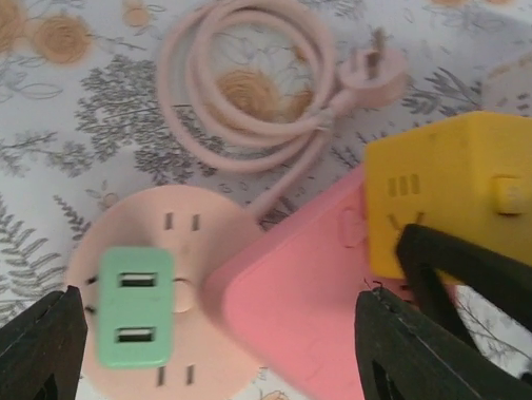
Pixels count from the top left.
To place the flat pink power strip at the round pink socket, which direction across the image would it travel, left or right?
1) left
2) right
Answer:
1
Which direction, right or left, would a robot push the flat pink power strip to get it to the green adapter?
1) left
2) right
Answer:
1
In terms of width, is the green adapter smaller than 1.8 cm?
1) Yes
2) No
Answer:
2
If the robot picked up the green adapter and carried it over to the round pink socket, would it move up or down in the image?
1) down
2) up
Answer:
2
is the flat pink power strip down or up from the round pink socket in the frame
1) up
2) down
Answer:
2
